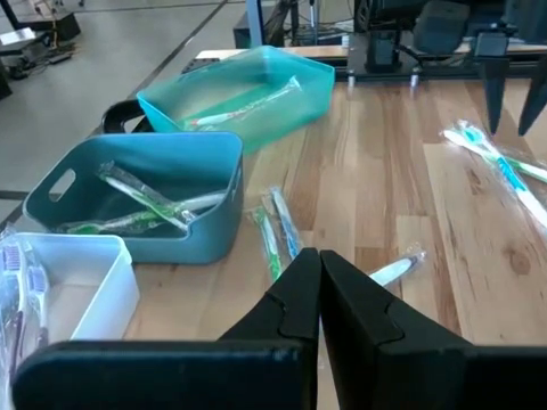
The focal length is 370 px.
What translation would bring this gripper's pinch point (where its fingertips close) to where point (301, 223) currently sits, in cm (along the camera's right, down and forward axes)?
(1.8, 0.1, 30.2)

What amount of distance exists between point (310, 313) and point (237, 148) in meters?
0.352

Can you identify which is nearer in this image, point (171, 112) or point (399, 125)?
point (399, 125)

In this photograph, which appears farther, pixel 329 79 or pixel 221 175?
pixel 329 79

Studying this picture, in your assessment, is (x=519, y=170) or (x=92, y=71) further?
(x=92, y=71)

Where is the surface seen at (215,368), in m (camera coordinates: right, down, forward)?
(-0.005, 0.015, 0.035)

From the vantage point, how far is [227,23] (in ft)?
13.261

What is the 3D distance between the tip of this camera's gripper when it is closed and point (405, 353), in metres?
0.060

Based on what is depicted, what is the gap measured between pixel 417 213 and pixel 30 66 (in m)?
4.218

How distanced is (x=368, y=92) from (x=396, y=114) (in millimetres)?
87

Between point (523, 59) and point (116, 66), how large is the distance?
138.31 inches

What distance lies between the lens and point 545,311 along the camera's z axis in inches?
11.75

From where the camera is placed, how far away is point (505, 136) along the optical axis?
0.490 meters

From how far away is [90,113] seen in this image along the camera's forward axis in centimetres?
275.6

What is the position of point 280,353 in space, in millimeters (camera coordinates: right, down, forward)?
(1, 14, 35)

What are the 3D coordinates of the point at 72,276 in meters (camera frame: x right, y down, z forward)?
(-0.201, 0.071, 0.373)

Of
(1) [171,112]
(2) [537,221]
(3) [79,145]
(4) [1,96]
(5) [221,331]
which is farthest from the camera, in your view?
(4) [1,96]

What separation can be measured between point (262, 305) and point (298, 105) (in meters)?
0.506

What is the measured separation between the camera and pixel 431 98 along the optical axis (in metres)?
0.591

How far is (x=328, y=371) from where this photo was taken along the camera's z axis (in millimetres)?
284

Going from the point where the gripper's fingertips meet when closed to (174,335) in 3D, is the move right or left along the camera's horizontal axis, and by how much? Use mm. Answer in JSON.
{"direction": "left", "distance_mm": 99}

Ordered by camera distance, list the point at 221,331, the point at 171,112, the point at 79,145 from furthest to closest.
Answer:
the point at 171,112 → the point at 79,145 → the point at 221,331

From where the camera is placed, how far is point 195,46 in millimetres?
3576

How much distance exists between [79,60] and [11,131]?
52.95 inches

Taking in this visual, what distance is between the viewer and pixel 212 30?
12.878 ft

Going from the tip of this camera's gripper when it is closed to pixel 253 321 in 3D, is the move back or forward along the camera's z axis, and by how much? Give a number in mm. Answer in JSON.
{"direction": "back", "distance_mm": 44}

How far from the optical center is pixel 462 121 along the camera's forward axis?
0.527m
